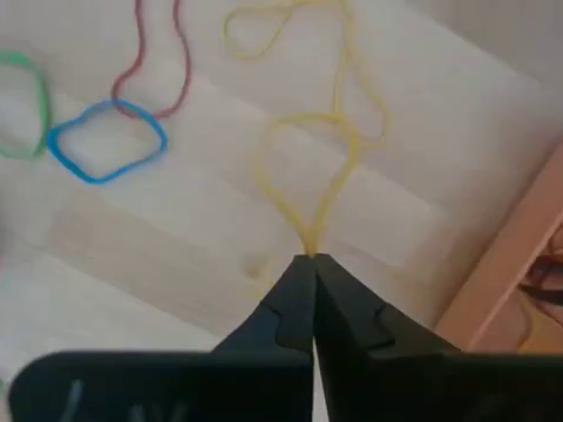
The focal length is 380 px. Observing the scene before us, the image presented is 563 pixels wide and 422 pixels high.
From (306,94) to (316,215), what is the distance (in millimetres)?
73

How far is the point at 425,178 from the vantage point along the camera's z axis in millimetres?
236

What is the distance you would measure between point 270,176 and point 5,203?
6.44 inches

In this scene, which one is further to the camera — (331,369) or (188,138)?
(188,138)

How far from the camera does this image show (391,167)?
0.767ft

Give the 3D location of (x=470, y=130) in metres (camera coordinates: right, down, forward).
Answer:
(0.114, -0.049, 0.232)

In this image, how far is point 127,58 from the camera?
8.55 inches

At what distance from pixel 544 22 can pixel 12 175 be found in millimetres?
328

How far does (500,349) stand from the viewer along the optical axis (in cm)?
25.4

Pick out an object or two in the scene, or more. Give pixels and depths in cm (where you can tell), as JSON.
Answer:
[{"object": "tabletop", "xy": [134, 258], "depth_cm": 23.8}, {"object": "yellow rubber band", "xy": [311, 165]}, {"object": "orange bin", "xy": [537, 251], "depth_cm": 19.4}]

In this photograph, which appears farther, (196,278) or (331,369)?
(196,278)

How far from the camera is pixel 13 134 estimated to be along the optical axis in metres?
0.222

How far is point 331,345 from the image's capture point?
78 millimetres

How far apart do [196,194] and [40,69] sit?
0.376ft

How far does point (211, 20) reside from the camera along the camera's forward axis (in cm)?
21.5

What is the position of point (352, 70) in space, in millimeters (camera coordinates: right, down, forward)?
(41, -82, 223)

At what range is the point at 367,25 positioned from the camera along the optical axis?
0.719 feet

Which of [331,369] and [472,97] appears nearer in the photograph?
[331,369]
